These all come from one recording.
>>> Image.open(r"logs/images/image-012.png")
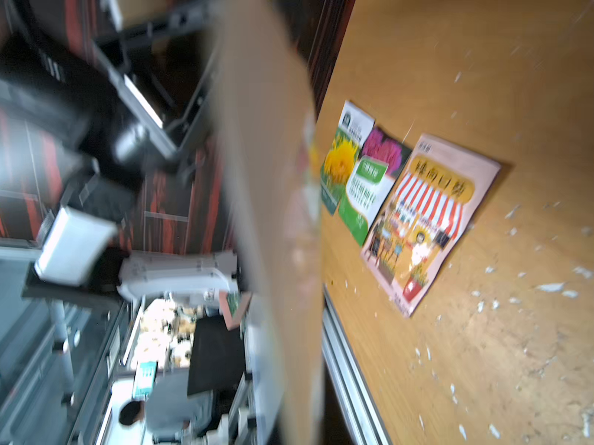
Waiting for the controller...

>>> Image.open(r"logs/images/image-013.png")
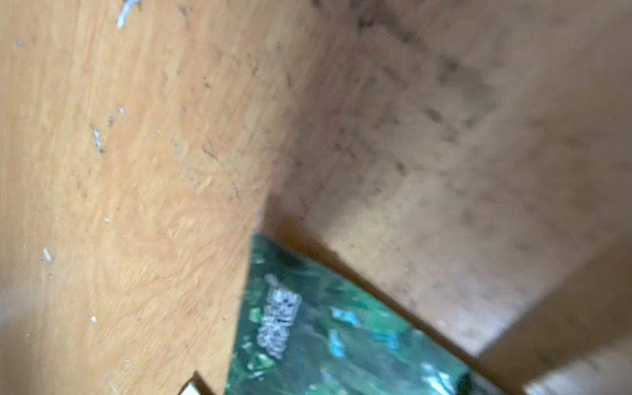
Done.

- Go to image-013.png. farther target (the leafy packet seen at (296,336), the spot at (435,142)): the leafy packet seen at (296,336)
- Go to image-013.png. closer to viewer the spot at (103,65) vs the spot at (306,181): the spot at (306,181)
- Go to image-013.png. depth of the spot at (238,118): 10.7 centimetres
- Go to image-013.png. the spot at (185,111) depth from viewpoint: 11.9 centimetres
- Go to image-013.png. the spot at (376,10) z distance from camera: 7.8 centimetres
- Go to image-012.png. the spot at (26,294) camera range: 34.9 centimetres
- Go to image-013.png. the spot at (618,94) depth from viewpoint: 6.1 centimetres
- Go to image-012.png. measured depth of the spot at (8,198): 62.7 centimetres
